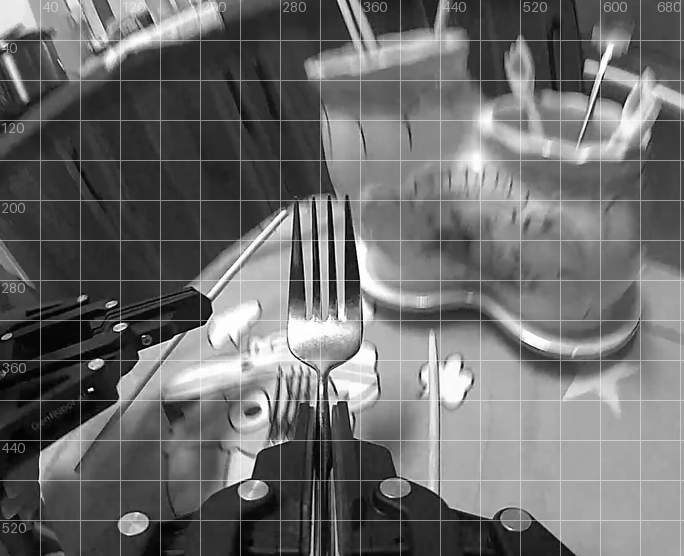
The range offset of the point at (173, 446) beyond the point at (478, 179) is 42 millimeters.
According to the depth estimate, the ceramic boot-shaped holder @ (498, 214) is 155 millimeters from the camera.
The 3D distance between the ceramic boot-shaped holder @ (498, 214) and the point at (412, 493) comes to 123 millimeters.
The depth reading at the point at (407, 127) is 159 millimeters.
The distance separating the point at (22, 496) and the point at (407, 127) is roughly 265 millimeters.
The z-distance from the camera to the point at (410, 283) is 223 millimeters.
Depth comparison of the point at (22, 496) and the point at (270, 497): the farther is the point at (22, 496).
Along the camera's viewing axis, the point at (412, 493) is 73 millimeters out.
